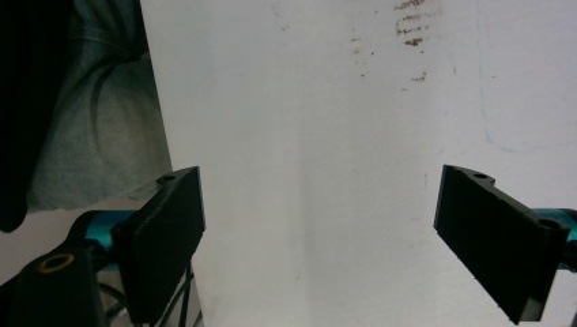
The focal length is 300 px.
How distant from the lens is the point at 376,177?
28.5cm

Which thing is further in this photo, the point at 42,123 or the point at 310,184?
the point at 42,123

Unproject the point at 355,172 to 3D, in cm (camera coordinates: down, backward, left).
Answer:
(0.9, -28.4, -6.5)

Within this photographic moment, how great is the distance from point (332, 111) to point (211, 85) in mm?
114

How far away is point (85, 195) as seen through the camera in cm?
37.7

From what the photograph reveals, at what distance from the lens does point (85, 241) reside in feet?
0.223

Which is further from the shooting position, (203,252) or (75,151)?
(75,151)

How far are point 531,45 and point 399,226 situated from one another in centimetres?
21.0

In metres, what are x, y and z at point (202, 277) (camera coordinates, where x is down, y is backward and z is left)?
(0.112, -0.290, 0.085)

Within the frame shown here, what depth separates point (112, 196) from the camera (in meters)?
0.389

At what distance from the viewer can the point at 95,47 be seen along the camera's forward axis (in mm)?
366

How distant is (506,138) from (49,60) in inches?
19.19

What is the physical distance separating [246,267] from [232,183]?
8.5 centimetres

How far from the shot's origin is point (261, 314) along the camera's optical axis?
29.7 cm

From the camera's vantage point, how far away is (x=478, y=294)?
0.303 metres

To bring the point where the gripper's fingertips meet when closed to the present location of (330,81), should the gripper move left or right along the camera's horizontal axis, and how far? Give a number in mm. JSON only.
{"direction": "right", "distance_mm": 30}

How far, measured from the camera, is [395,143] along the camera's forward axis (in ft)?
0.924

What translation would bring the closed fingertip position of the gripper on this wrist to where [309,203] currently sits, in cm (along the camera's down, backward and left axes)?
(3.3, -17.3, -1.2)

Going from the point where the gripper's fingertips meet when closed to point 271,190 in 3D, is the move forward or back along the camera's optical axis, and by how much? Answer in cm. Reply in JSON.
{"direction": "forward", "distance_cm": 17.0}

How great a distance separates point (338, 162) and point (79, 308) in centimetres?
24.9

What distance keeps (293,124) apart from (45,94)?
0.930 ft

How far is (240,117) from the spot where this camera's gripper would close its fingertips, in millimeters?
176

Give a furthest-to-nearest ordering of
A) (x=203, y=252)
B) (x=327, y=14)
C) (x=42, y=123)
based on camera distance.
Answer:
(x=42, y=123) → (x=203, y=252) → (x=327, y=14)

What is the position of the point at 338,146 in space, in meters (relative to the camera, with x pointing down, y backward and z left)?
(-0.016, -0.280, -0.047)

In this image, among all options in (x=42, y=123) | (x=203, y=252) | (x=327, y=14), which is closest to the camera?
(x=327, y=14)

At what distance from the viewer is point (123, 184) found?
1.237ft

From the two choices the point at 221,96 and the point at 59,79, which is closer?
the point at 221,96
